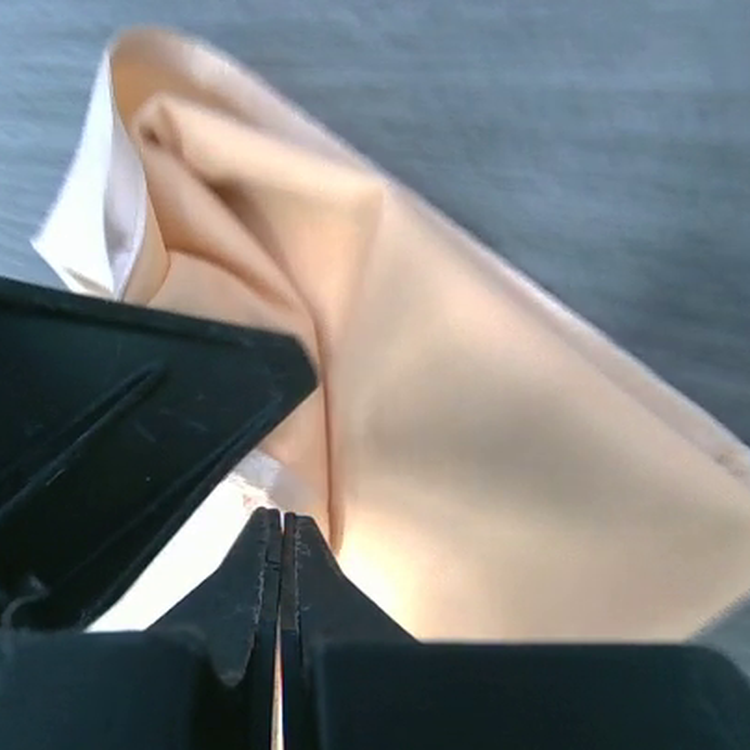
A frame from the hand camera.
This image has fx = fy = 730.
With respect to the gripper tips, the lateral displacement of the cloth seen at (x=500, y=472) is 4.1 cm to the right.
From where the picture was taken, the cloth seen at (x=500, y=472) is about 13.9 cm away.
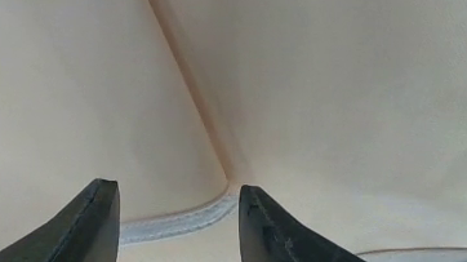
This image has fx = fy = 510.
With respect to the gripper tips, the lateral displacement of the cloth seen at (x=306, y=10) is 3.5 cm to the right.
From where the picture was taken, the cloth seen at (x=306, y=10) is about 13.5 cm away.
